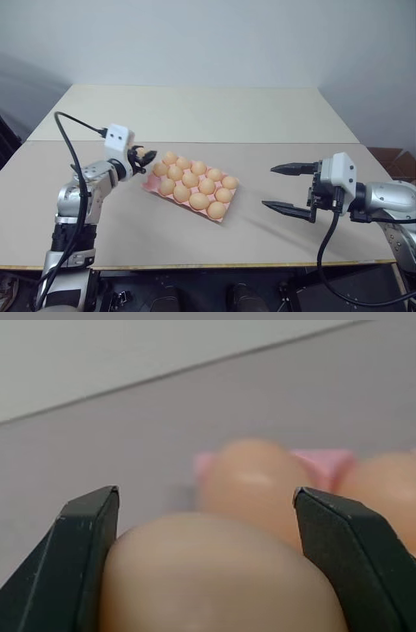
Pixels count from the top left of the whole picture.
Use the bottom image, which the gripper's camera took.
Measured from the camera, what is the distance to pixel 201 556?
0.08 meters

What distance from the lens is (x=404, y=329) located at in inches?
11.77

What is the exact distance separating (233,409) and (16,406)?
10.6 centimetres

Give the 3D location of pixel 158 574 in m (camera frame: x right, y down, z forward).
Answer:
(-0.008, 0.016, 0.074)

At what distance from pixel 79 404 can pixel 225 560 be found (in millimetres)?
170

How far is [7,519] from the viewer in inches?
6.97

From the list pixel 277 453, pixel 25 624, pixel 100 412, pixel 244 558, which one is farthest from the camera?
pixel 100 412

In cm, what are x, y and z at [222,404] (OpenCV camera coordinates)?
(0.7, -3.5, 23.4)

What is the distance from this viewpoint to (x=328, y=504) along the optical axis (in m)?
0.09

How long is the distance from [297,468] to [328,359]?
5.23 inches

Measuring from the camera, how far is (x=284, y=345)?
0.28 metres

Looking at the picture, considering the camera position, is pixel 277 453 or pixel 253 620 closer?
pixel 253 620

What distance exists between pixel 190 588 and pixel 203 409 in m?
0.17

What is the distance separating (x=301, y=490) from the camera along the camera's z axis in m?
0.11

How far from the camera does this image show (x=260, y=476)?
0.15m

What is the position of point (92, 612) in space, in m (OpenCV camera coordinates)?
(-0.017, 0.020, 0.067)

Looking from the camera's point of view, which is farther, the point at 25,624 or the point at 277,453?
the point at 277,453

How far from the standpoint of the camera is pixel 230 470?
0.507ft

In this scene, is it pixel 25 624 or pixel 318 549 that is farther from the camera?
pixel 318 549

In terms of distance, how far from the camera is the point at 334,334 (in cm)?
28.7

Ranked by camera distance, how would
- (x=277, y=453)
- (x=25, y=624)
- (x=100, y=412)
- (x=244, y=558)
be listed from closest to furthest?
(x=25, y=624) → (x=244, y=558) → (x=277, y=453) → (x=100, y=412)
